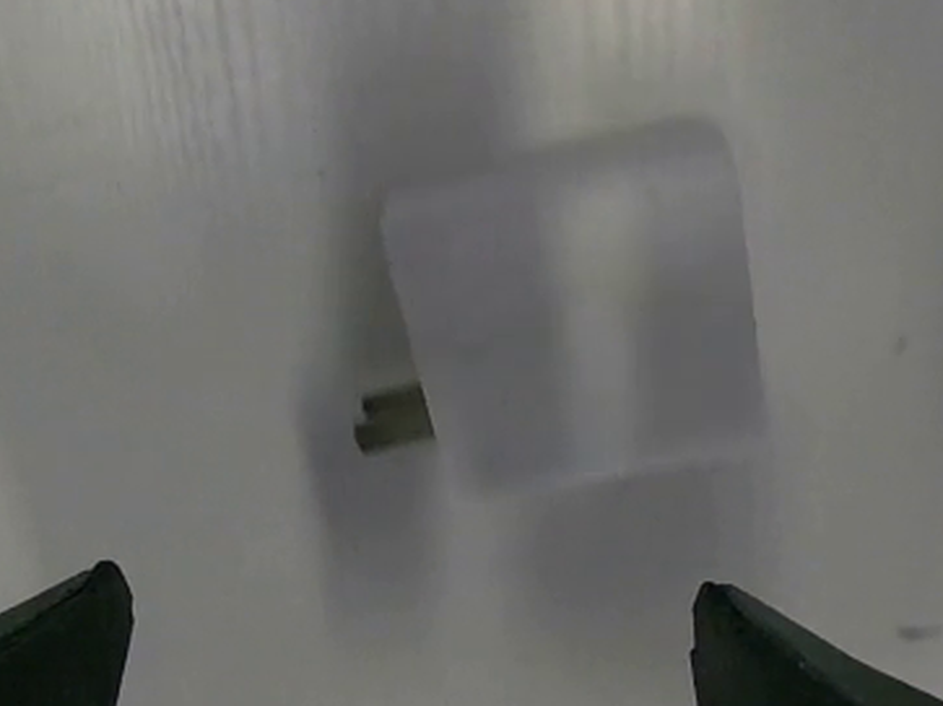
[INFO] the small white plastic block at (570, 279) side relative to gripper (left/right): right
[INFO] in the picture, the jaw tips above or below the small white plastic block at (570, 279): below
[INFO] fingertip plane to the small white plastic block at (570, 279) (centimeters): 4.7
